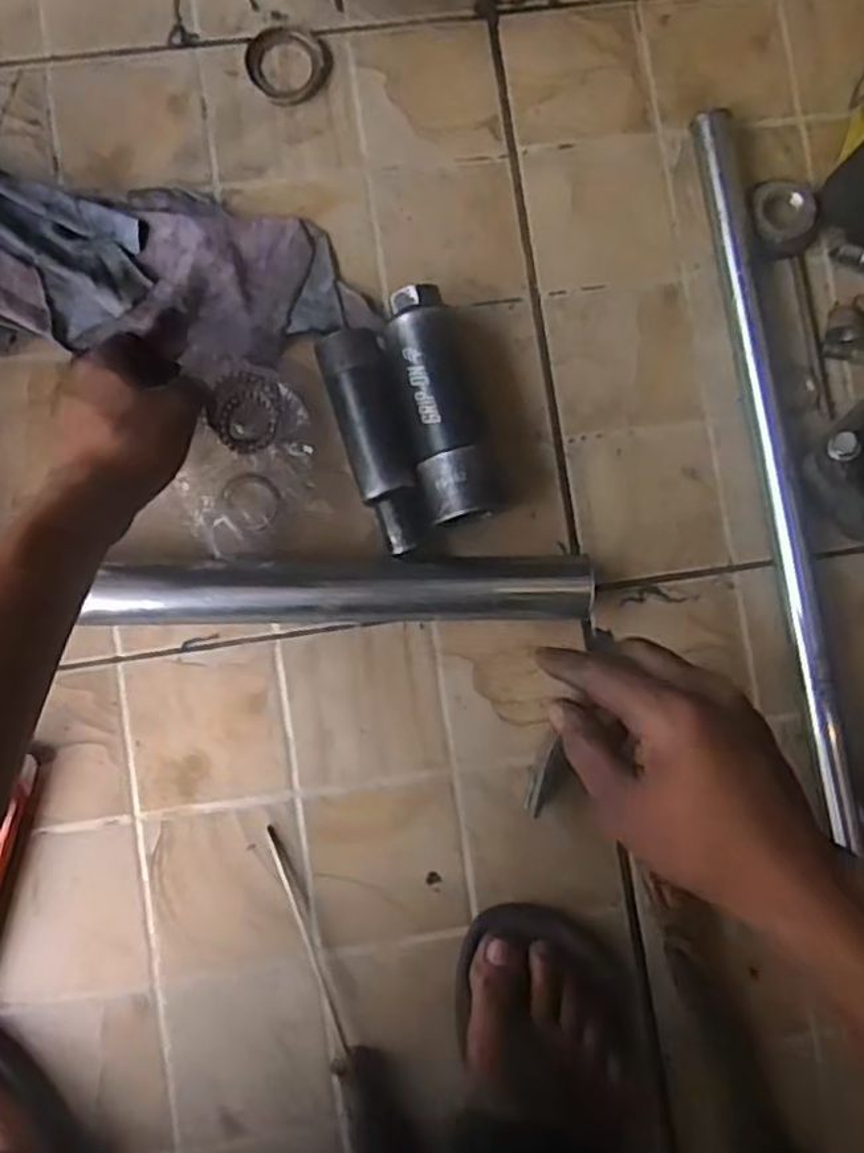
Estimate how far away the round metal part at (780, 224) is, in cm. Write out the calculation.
Opposite edges: (783, 179), (783, 258)
Real size across the line of sight ≈ 5.3 cm
Size in the image = 258 − 179 = 79 px
Focal length ≈ 830 px
Distance from the camera = focal length × real size / size in the image = 830 × 5.3 / 79 = 55.7 cm
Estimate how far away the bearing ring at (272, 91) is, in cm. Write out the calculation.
Opposite edges: (244, 65), (333, 65)
Real size across the line of sight ≈ 6.0 cm
Size in the image = 333 − 244 = 89 px
Distance from the camera = focal length × real size / size in the image = 830 × 6.0 / 89 = 56.0 cm
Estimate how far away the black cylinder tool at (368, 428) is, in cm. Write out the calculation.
Opposite edges: (342, 327), (412, 553)
Real size across the line of sight ≈ 14.9 cm
Size in the image = √((412 − 342)² + (553 − 327)²) = 237 px
Distance from the camera = focal length × real size / size in the image = 830 × 14.9 / 237 = 52.2 cm
